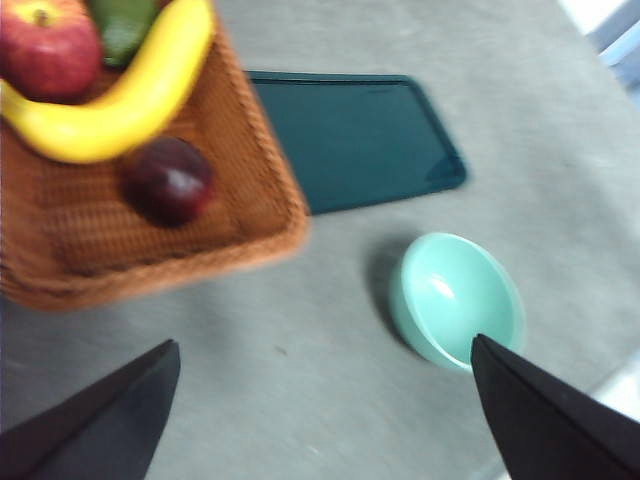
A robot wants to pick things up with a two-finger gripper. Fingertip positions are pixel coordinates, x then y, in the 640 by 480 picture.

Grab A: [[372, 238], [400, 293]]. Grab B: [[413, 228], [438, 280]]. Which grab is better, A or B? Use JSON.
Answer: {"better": "B", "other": "off_balance"}

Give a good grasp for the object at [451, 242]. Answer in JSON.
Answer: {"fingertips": [[419, 226], [438, 283]]}

